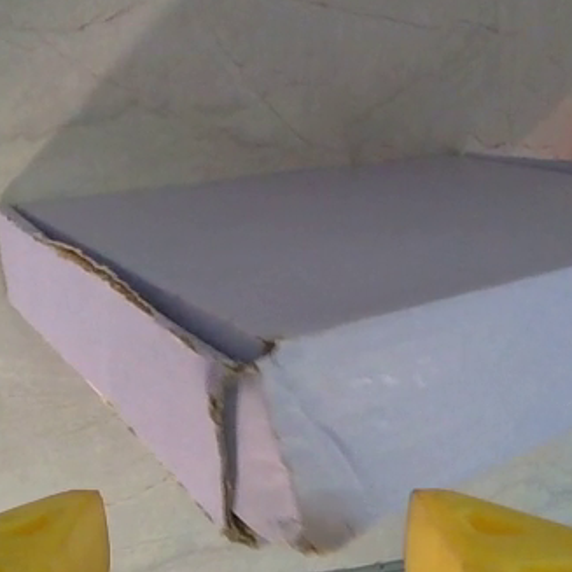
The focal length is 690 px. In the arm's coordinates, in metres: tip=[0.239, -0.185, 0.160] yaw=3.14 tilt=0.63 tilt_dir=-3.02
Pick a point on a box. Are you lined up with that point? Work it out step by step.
Box: pixel (327, 341)
Spot straight below the gripper: (182, 455)
Error right in the picture ≈ 0.018 m
Error up in the picture ≈ 0.020 m
Picture right, in the arm's axes = (cos(yaw), sin(yaw)) = (cos(3.14), sin(3.14)) = (-1.000, 0.002)
Picture up, in the arm's axes = (-sin(yaw), cos(yaw)) = (-0.002, -1.000)
Move = error right × picture right + error up × picture up = 0.018 × (-1.000, 0.002) + 0.020 × (-0.002, -1.000) = (-0.018, -0.020) m
New position = tip + move = (0.239, -0.185) + (-0.018, -0.020) = (0.221, -0.205) m
Distance to move = √((-0.018)² + (-0.020)²) = 0.027 m
Lined up (within 0.02 m)? 0.027 ≥ 0.02, so no
